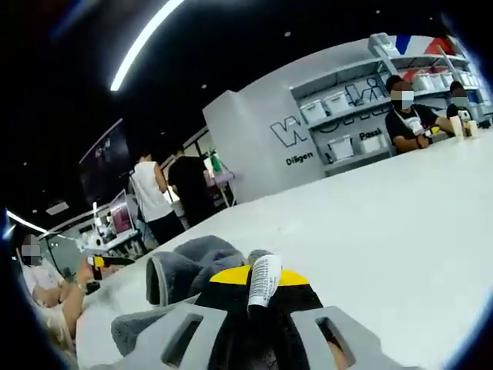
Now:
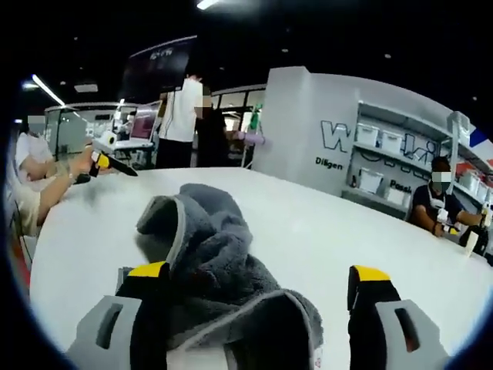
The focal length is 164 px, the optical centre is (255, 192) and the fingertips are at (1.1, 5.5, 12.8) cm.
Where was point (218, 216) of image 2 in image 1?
[207, 257]
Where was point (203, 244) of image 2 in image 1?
[193, 284]
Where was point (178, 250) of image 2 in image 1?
[167, 297]
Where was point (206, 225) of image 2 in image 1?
[189, 266]
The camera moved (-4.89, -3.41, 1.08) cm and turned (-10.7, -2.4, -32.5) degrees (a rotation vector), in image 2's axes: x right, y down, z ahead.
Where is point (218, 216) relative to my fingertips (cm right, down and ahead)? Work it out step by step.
In image 1: (207, 257)
Lens distortion: too large to triangulate
Depth ≈ 26.9 cm
Right of the camera = (x - centre x) · depth / focal length = (218 - 255) · 26.9 / 164 = -6.1 cm
Down from the camera = (y - centre y) · depth / focal length = (216 - 192) · 26.9 / 164 = 3.9 cm
Offset = (right, down, depth) - fingertips = (-6.1, 3.9, 26.9) - (1.1, 5.5, 12.8) = (-7.2, -1.6, 14.1) cm
Would closing now pinch that exact spot? no
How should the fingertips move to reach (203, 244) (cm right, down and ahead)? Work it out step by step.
In image 1: (193, 284)
Lens distortion: too large to triangulate
Depth ≈ 17.2 cm
Right of the camera ≈ -5.8 cm
Down from the camera ≈ 5.9 cm
Offset = (right, down, depth) - fingertips = (-5.8, 5.9, 17.2) - (1.1, 5.5, 12.8) = (-6.9, 0.4, 4.4) cm
Would closing now pinch that exact spot? no
